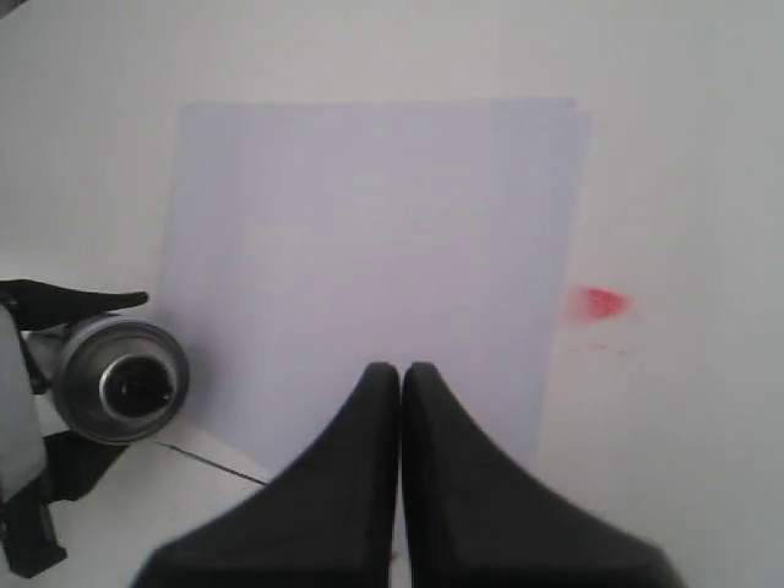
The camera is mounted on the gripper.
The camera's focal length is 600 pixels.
1. I'd like to know the width of the can. (Unit: centimeters) Use a full sentence.
A gripper closing on the can needs an opening of about 6.5 cm.
2. From where the camera stands, is the red stain or the paper closer? Use a full sentence.
Of the paper and the red stain, the one nearer the lens is the red stain.
3. If you measured straight from the can at pixel (72, 366) to the paper at pixel (366, 233) with a ruler, what would you get (centimeters)? Use a full sentence.
The Euclidean distance from the can to the paper measures 15.5 cm.
